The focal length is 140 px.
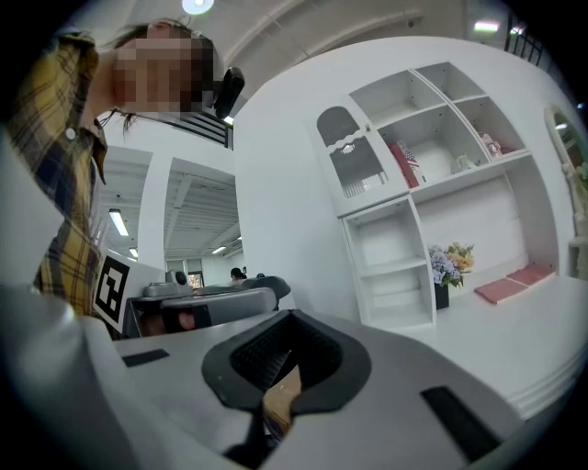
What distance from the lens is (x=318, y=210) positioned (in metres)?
0.888

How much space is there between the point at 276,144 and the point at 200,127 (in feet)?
4.661

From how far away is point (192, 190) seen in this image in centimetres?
174.5

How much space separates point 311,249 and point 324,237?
12.3cm

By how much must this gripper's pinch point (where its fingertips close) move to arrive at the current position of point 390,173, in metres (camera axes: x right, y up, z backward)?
(0.364, 0.292, -0.318)

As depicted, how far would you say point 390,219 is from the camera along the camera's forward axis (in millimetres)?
623

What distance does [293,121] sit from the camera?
40.39 inches

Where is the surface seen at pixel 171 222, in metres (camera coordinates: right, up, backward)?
(-2.278, 0.299, -2.097)

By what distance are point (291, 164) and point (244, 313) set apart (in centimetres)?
112.4

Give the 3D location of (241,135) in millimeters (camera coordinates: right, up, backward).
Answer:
(-703, 1395, -1557)

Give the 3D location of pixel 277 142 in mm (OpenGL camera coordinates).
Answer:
(-152, 893, -1138)

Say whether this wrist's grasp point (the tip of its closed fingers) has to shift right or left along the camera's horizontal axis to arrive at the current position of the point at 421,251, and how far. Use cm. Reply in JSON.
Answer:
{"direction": "right", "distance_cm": 48.6}

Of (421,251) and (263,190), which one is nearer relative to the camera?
(421,251)

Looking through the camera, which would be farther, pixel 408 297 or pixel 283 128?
pixel 283 128

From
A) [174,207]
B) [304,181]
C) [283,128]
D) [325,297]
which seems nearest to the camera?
[325,297]

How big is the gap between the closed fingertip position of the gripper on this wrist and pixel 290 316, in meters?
0.012

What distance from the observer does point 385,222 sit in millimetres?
641

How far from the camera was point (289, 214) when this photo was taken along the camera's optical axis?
3.390 feet

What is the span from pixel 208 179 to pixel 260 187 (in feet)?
2.514

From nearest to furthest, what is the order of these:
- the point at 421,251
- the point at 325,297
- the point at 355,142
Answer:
the point at 421,251 < the point at 355,142 < the point at 325,297

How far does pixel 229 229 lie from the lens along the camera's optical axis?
11.552ft

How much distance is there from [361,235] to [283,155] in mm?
911

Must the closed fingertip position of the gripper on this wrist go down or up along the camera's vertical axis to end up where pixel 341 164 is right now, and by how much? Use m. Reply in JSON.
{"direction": "up", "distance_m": 0.373}

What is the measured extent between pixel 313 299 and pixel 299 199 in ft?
2.334

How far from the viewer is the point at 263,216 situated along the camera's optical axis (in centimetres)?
122.5

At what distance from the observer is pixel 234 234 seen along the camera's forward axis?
153.13 inches

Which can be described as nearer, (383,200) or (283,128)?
(383,200)
